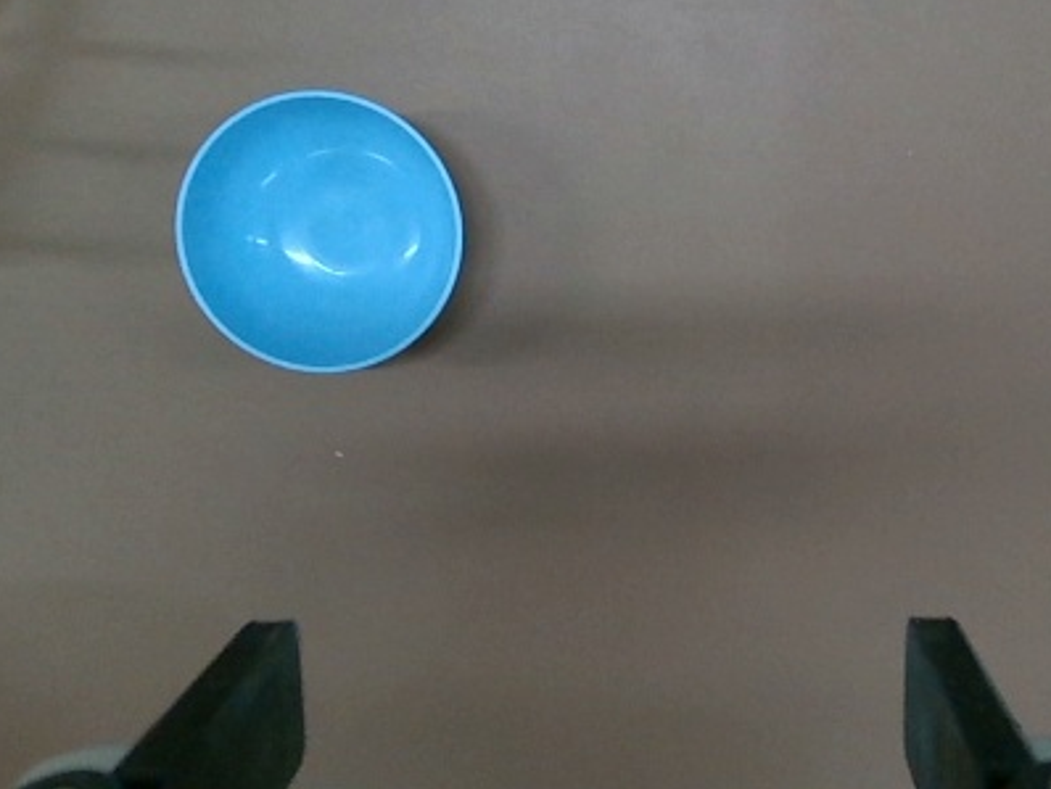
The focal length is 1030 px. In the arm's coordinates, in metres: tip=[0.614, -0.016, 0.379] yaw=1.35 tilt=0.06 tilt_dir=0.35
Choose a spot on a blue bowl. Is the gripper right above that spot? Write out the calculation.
Blue bowl: at (320, 217)
Spot straight below the gripper: (628, 271)
Error right in the picture: about -0.157 m
Error up in the picture: about 0.033 m
Picture right, in the arm's axes = (cos(yaw), sin(yaw)) = (cos(1.35), sin(1.35)) = (0.219, 0.976)
Picture up, in the arm's axes = (-sin(yaw), cos(yaw)) = (-0.976, 0.219)
Move = error right * picture right + error up * picture up = -0.157 * (0.219, 0.976) + 0.033 * (-0.976, 0.219) = (-0.067, -0.146) m
Goal = tip + move = (0.614, -0.016) + (-0.067, -0.146) = (0.547, -0.162) m
Distance to move = sqrt((-0.067)^2 + (-0.146)^2) = 0.161 m
Lined up (within 0.02 m)? 0.161 >= 0.02, so no
